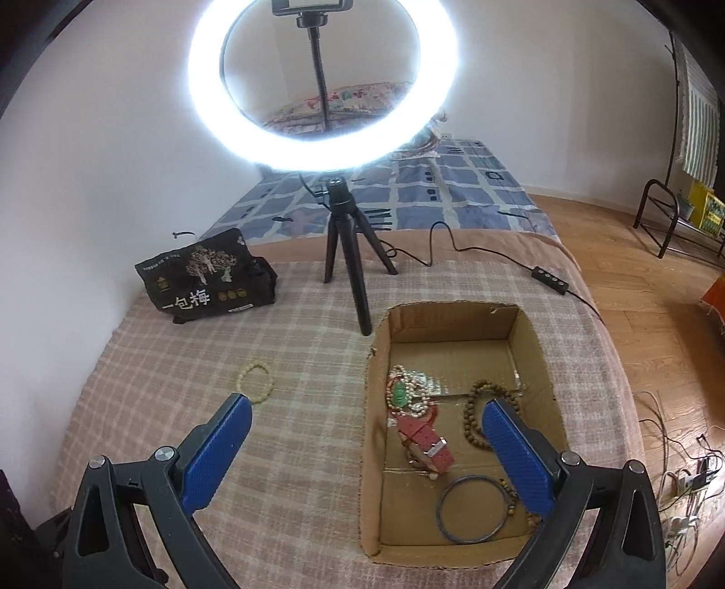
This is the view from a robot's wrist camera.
I want to know how far the spot at (332, 354) is from the camera. [inches] Format: JSON
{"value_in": 14.1}
Please identify which of the spot at (232, 489) and the spot at (557, 461) is nearest the camera. Format: JSON
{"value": "spot at (557, 461)"}
Tell me the distance from the viewpoint to the spot at (306, 167). [inches] Format: JSON
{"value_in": 10.4}
Roughly how far is the spot at (306, 167) from the spot at (232, 489) in the actual scene? [inches] Format: JSON
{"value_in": 14.4}
Tell me how far into the scene the spot at (398, 186) sits, measured from the camera. [inches] Format: JSON
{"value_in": 30.3}
What's the range from the camera to the spot at (333, 211)? [inches] Format: JSON
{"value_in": 12.7}
